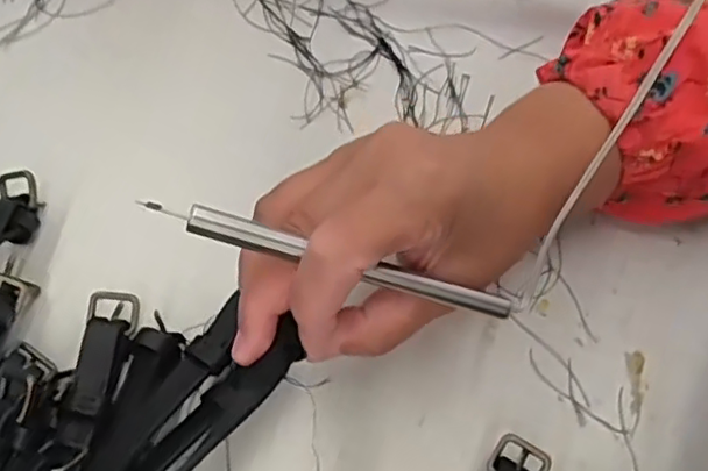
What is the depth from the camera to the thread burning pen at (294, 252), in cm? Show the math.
Opposite edges: (138, 202), (511, 315)
Actual span across the view ~ 13.7 cm
Span in pixels = sqrt((511 - 138)**2 + (315 - 202)**2) = 390 px
Focal length ~ 730 px
Depth = focal length * actual span / span in pixels = 730 * 13.7 / 390 = 25.6 cm
